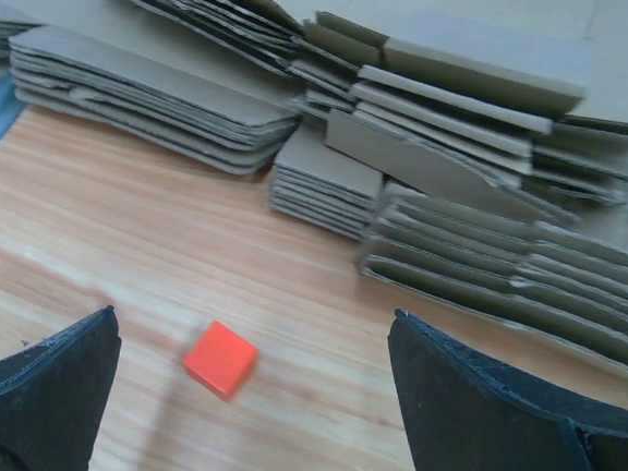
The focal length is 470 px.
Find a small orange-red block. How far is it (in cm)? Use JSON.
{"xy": [220, 358], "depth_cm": 21.2}
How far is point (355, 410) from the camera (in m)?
0.227
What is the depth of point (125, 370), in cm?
23.1
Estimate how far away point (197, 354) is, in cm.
21.3
